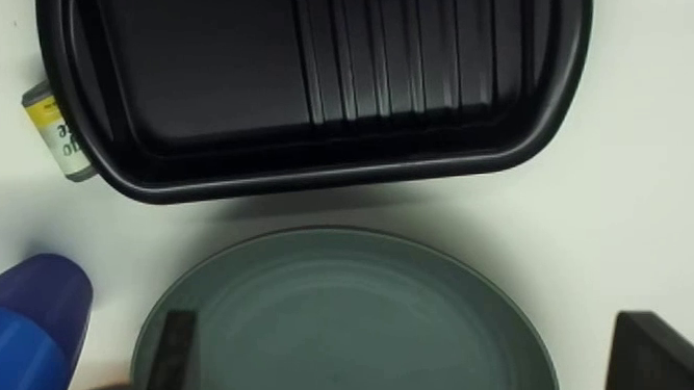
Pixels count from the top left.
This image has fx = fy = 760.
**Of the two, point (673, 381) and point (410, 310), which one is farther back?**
My answer is point (410, 310).

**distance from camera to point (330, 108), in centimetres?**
The camera is 41.4 cm from point (330, 108).

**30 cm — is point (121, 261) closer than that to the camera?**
No

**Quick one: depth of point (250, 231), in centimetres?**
It's roughly 45.0 cm from the lens.

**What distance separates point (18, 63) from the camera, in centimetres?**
Looks like 41.0 cm.

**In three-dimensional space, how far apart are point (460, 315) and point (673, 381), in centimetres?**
Around 31.8 cm, point to point.

